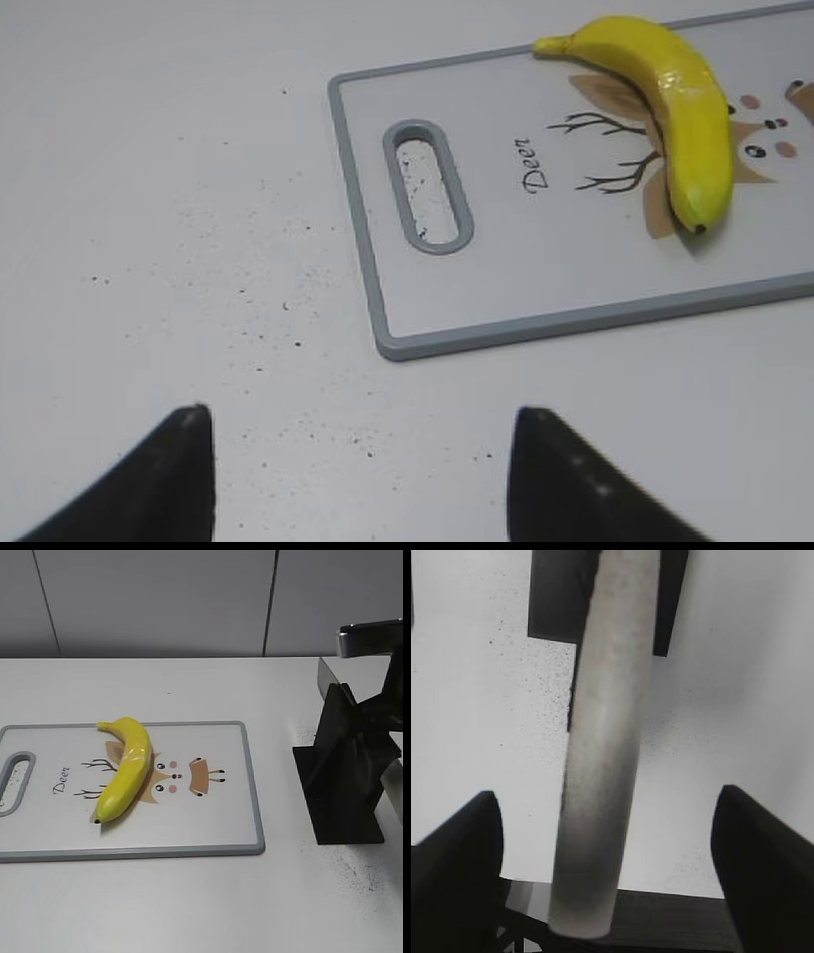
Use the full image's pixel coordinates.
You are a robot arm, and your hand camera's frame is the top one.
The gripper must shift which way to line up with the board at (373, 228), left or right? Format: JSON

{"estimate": "right"}

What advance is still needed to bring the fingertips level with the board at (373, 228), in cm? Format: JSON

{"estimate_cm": 29.8}

